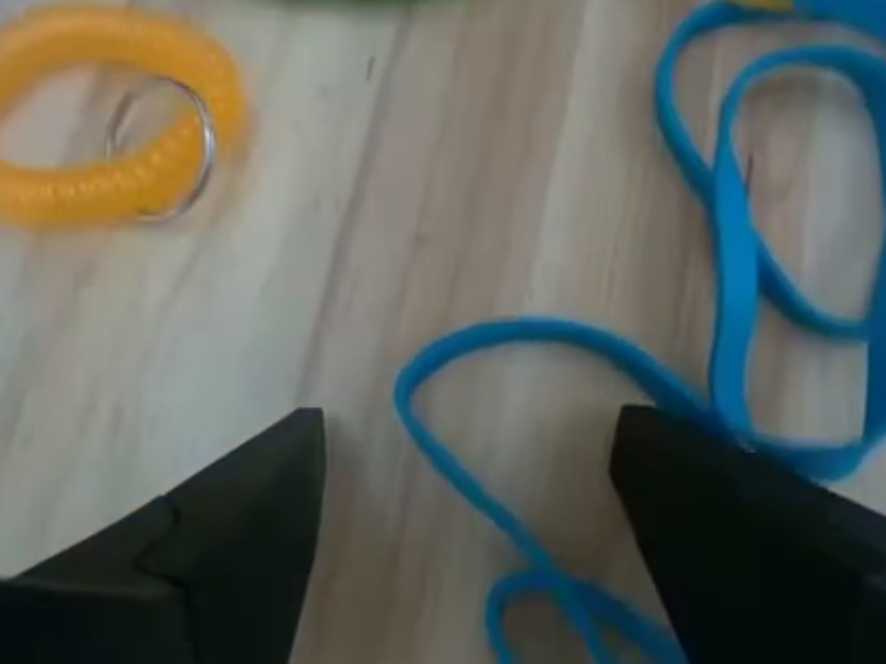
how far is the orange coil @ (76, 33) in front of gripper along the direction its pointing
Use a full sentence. Depth-wise, along the approach, the orange coil @ (76, 33) lies in front of the fingers by 3.1 cm.
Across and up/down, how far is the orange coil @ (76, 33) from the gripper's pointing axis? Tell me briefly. Move the gripper 6.9 cm left and 6.0 cm up.
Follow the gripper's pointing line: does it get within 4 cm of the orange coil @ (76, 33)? no
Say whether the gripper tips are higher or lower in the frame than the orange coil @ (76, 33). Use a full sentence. In the frame, the gripper tips appear lower than the orange coil @ (76, 33).
